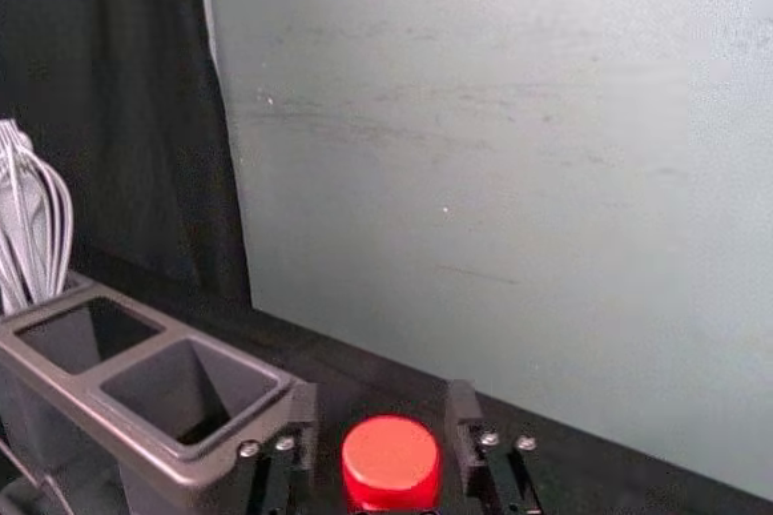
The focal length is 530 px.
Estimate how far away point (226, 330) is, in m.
0.542
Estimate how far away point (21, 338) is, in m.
0.246
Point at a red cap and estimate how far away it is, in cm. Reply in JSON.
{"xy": [390, 462], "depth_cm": 15.4}
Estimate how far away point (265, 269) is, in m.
1.018
